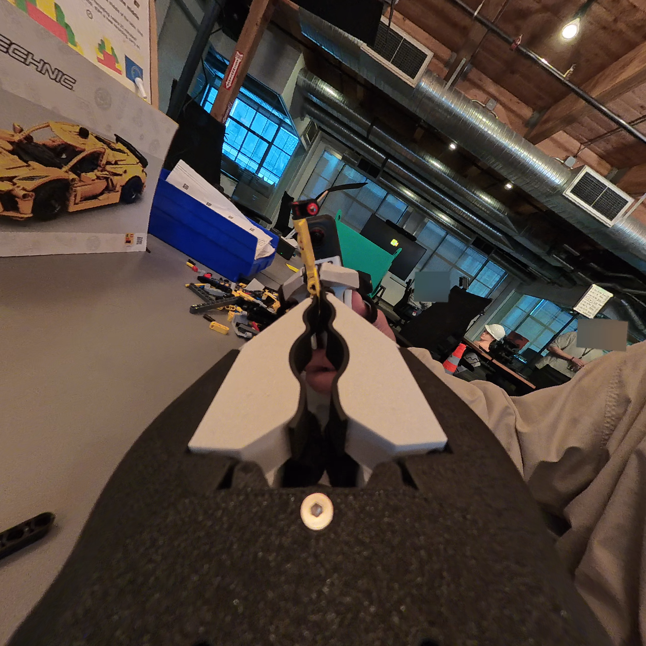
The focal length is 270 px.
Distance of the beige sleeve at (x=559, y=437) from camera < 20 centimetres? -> No.
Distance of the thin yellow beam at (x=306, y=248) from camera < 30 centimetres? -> Yes.
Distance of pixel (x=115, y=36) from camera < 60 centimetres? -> Yes.
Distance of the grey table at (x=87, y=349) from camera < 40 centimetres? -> Yes.
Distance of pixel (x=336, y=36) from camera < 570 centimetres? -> Yes.
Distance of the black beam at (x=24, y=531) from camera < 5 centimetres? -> No.
